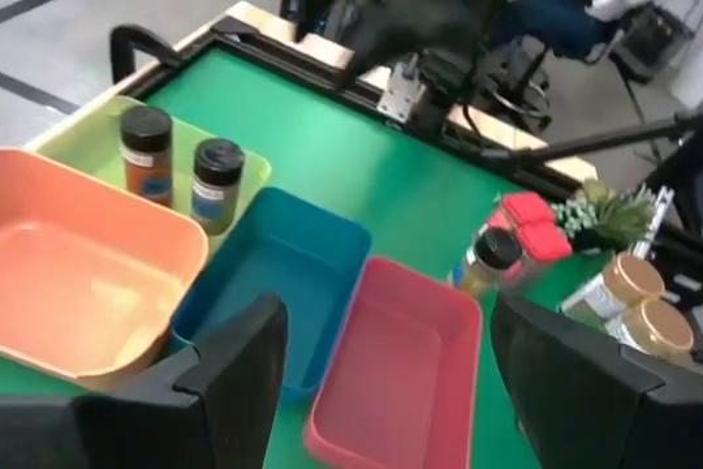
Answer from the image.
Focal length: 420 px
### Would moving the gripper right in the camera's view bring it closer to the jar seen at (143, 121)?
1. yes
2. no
2.

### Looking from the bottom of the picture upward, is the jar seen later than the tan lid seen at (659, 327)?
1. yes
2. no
1.

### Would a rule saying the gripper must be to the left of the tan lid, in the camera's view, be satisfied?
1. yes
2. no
1.

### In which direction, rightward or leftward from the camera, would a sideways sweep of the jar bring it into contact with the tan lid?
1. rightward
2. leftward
1.

